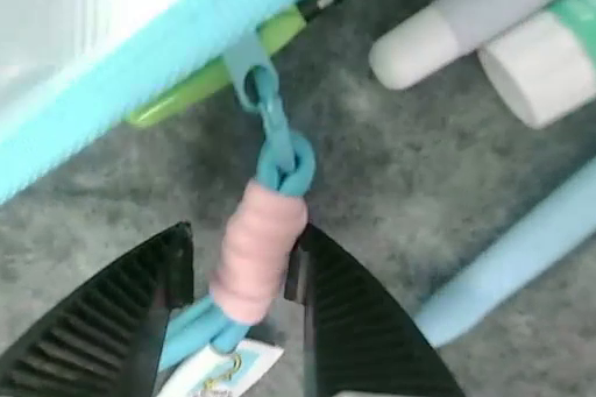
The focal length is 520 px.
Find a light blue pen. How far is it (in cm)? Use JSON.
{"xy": [513, 264], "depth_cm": 12.5}
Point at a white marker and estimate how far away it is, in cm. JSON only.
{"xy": [503, 7], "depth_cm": 10.1}
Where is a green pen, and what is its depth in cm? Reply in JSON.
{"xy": [199, 87], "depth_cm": 11.1}
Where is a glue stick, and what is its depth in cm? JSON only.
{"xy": [550, 54], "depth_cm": 10.0}
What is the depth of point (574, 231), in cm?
12.0
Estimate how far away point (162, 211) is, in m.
0.128
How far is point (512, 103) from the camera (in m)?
0.111
